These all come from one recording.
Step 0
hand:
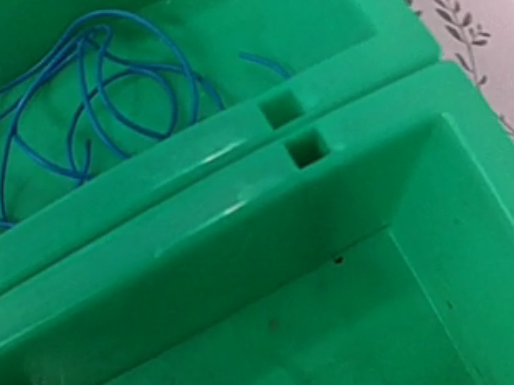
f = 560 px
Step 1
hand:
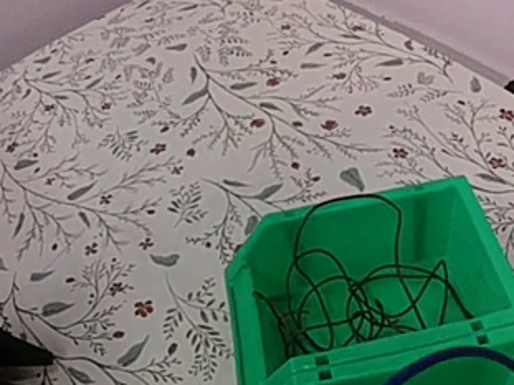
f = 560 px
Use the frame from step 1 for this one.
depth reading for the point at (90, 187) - 0.558m
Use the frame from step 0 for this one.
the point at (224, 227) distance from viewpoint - 0.098m
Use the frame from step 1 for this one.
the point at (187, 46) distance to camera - 0.725m
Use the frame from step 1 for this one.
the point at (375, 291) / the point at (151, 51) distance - 0.481m
